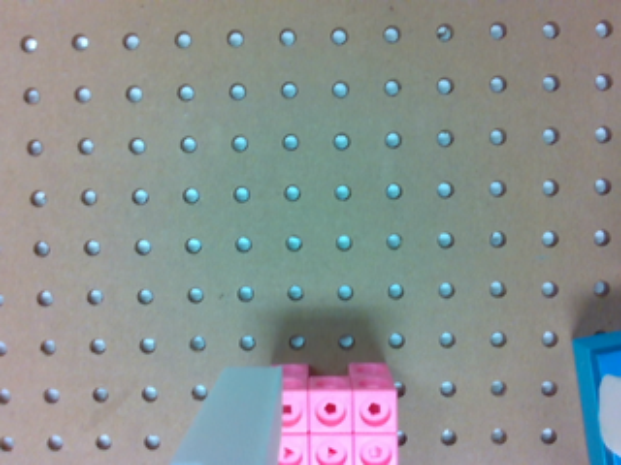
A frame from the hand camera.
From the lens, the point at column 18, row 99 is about 29 centimetres away.
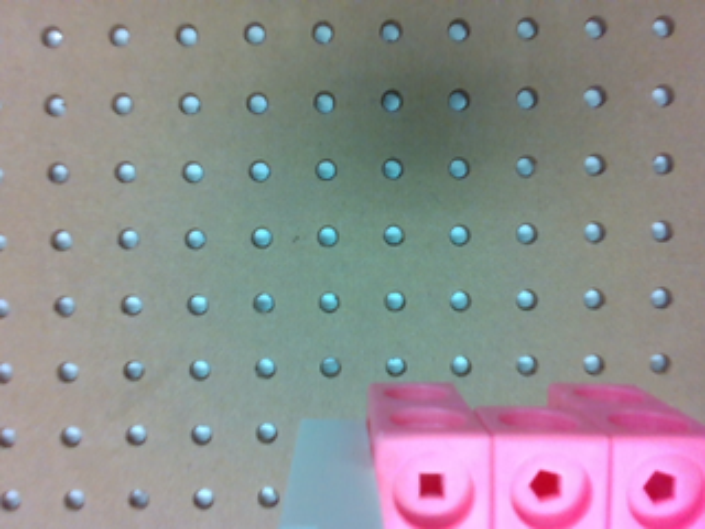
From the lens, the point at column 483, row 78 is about 25 centimetres away.
